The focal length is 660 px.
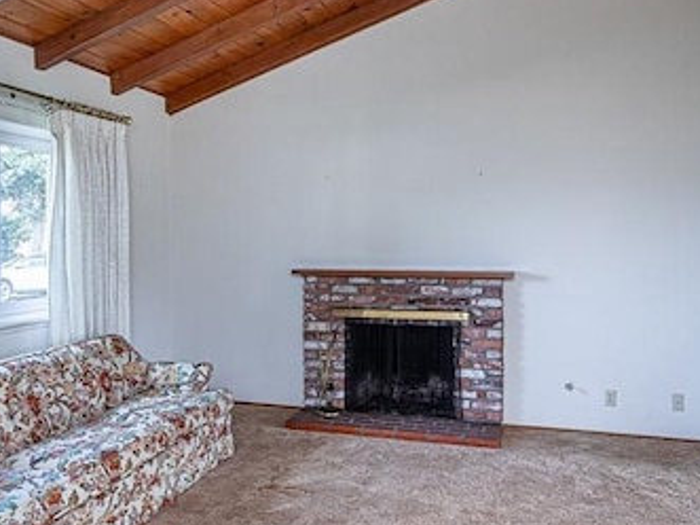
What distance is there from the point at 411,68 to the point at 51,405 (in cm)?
333

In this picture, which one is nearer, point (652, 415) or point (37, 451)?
point (37, 451)

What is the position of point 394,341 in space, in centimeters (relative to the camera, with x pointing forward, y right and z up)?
(491, 31, -58)

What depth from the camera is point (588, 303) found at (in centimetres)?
463

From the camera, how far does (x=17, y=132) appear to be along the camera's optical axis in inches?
147

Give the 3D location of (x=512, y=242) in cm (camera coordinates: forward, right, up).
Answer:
(472, 112, 15)

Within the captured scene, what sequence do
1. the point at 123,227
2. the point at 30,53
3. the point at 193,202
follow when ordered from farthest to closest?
the point at 193,202
the point at 123,227
the point at 30,53

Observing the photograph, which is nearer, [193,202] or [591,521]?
[591,521]

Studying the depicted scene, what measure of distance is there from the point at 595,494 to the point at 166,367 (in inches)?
99.1

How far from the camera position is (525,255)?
15.4ft

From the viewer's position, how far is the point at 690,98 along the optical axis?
14.5 ft

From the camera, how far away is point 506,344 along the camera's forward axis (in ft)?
15.5

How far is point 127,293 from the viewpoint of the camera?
4.49 m

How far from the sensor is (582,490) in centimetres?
361

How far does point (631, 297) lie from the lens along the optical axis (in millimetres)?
4562

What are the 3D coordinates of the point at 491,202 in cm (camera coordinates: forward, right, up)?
(474, 98, 43)

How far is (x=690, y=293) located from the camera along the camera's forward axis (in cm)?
448

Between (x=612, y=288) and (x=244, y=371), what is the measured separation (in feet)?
9.11

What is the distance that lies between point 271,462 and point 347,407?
3.79 ft

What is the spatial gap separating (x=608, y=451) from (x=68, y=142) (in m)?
3.83

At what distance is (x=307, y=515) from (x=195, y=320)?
99.2 inches

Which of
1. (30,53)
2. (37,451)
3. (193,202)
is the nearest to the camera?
(37,451)

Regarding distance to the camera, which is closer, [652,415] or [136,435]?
[136,435]
